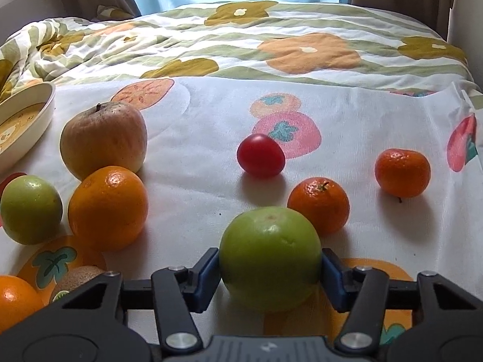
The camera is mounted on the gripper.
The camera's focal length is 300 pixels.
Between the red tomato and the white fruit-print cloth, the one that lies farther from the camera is the white fruit-print cloth.
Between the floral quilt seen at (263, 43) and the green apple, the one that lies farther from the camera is the floral quilt.
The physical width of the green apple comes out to 4.3 cm.
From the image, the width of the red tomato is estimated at 3.6 cm.
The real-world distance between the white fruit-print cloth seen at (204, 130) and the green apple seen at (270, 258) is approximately 17.6 cm.
